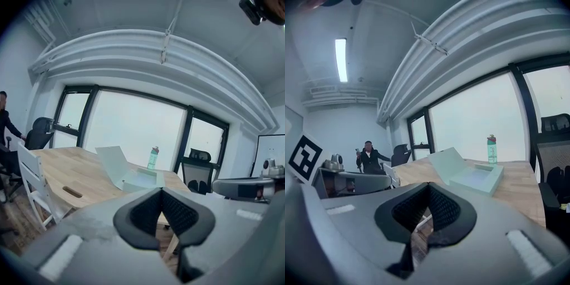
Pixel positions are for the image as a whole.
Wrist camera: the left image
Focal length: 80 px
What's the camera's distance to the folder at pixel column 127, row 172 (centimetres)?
Somewhere near 66.8 cm.
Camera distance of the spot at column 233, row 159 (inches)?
Approximately 32.4 in.
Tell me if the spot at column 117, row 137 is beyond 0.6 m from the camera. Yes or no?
Yes.
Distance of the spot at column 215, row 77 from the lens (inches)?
Close to 24.4 in.
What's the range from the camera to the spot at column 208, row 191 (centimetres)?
The camera is 76.5 cm from the spot at column 208, row 191.
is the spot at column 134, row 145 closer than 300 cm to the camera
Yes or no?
Yes.
